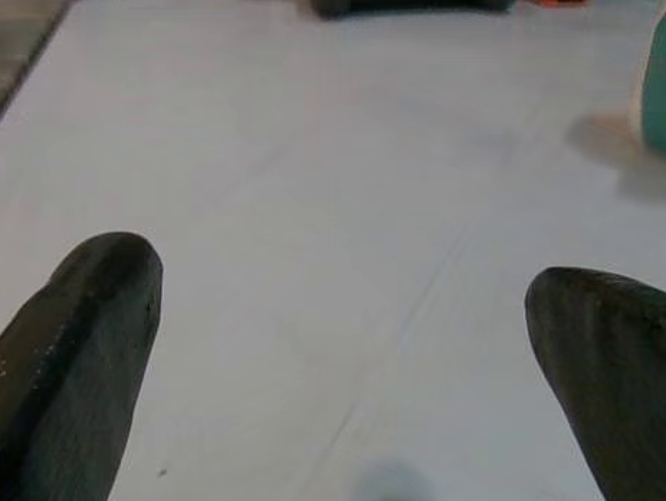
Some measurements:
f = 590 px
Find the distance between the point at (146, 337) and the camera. approximately 96 mm
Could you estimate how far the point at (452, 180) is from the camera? approximately 305 mm
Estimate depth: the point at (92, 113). approximately 360 mm
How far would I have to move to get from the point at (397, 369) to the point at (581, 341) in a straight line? approximately 113 mm
